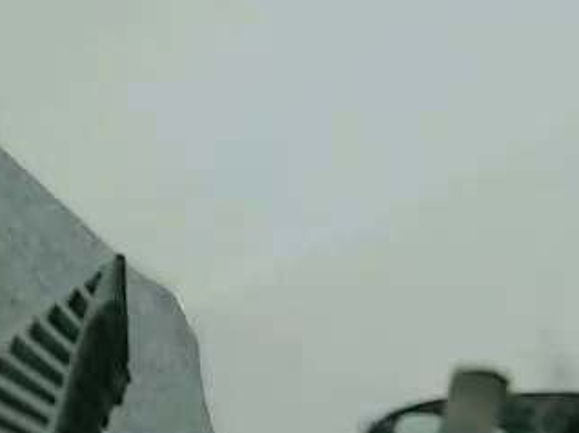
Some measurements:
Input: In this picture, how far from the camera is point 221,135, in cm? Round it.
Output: Its depth is about 65 cm.
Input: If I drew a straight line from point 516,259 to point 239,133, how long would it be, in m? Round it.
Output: About 0.27 m apart.
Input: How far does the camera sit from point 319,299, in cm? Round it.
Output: Maybe 79 cm.
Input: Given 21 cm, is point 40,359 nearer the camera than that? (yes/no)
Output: yes
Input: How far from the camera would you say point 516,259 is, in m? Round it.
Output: I'd estimate 0.74 m.
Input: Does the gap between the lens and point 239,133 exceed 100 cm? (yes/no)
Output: no
